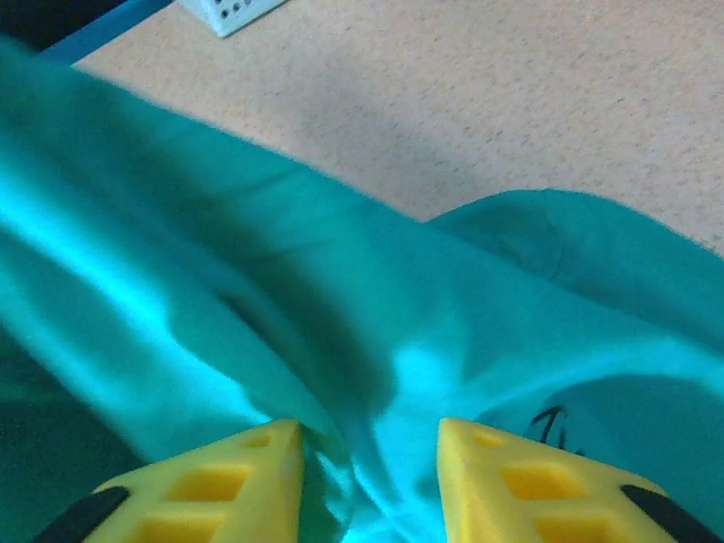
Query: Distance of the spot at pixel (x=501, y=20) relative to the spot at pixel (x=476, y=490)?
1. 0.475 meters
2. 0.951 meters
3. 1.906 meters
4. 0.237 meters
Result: 1. 0.475 meters
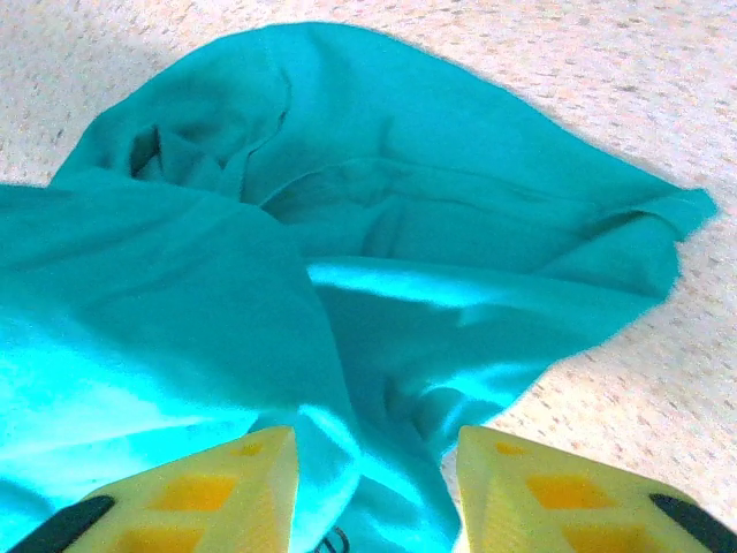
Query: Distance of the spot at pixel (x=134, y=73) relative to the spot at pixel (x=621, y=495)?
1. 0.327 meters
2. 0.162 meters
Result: 1. 0.327 meters
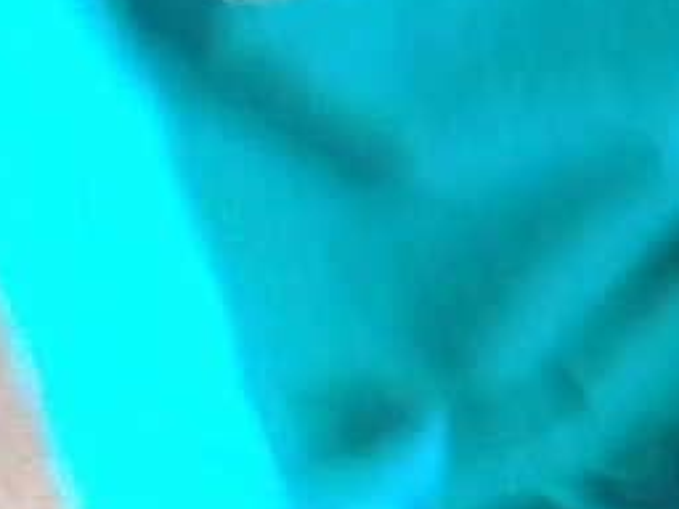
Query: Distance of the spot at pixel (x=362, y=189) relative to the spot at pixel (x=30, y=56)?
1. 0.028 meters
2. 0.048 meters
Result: 2. 0.048 meters
